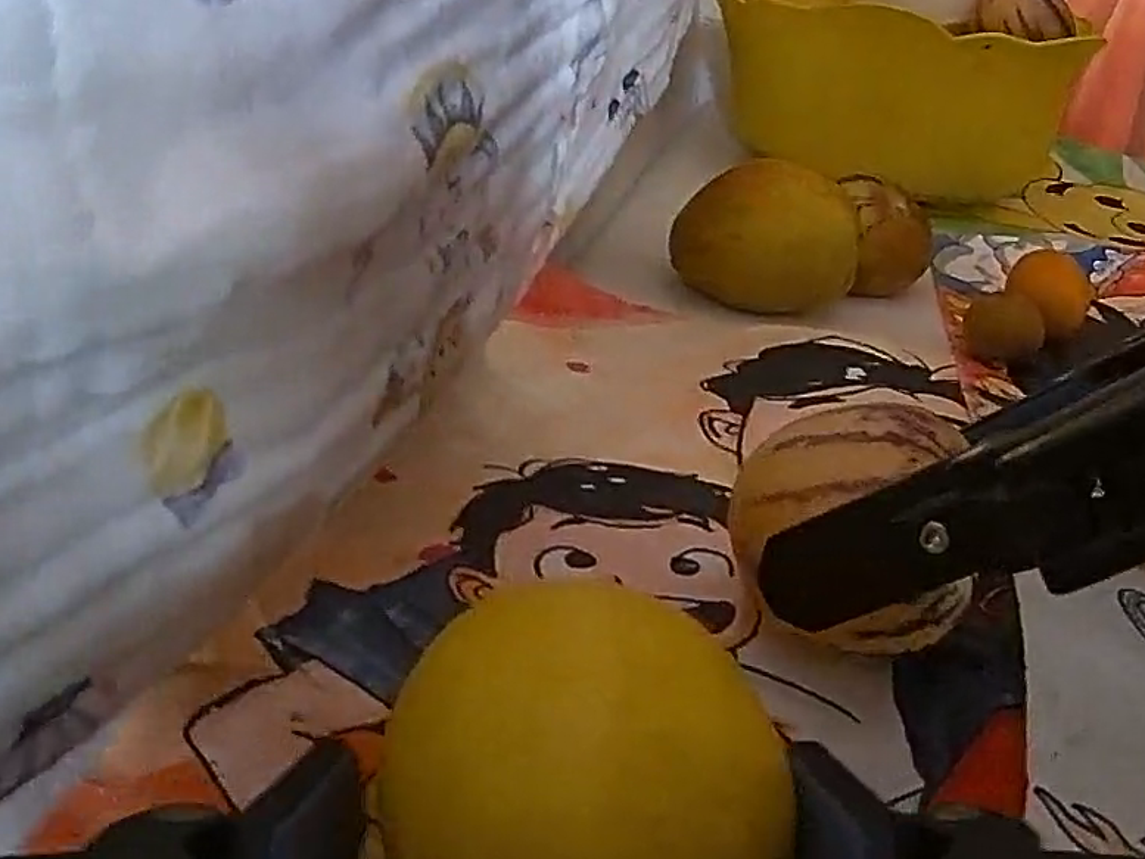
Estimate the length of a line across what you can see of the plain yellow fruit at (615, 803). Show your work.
Physical span ~ 5.1 cm
Endpoints: (371, 790), (796, 813)
Span in the image = sqrt((796 - 371)**2 + (813 - 790)**2) = 426 px
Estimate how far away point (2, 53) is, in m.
0.080
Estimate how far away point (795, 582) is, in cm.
17.7
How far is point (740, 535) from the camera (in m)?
0.203
